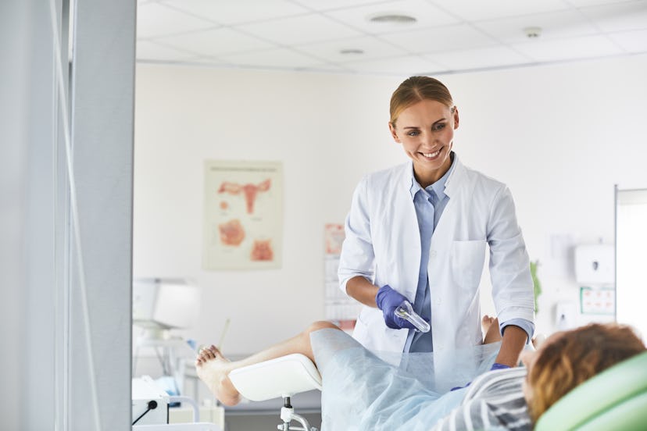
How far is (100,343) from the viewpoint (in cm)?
161

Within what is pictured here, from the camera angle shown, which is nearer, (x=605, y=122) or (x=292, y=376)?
(x=292, y=376)

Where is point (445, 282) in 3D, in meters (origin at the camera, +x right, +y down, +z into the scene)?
(0.34, 0.19, 2.19)

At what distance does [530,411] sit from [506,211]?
902 millimetres

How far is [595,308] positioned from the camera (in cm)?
467

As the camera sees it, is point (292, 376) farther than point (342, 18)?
No

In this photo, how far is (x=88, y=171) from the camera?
1.61m

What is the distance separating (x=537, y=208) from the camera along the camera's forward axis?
478cm

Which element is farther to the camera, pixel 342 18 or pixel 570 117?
pixel 570 117

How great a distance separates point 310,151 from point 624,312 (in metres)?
2.11

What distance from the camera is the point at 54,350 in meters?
1.57

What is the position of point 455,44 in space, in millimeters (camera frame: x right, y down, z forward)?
(715, -931, 4281)

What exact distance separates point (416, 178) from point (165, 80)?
2944mm

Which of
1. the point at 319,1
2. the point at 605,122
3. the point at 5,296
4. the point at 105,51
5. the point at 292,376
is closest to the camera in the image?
the point at 5,296

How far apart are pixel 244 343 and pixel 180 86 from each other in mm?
1654

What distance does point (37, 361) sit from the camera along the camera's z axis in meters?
1.47

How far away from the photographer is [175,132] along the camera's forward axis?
4.86m

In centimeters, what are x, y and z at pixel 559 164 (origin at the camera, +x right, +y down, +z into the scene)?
(141, -31, 473)

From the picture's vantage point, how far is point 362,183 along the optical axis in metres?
2.40

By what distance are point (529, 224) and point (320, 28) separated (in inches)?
70.9

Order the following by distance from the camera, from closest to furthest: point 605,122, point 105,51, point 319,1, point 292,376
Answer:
1. point 105,51
2. point 292,376
3. point 319,1
4. point 605,122

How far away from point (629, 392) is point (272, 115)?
13.0 ft

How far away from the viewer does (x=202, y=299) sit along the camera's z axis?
491 cm
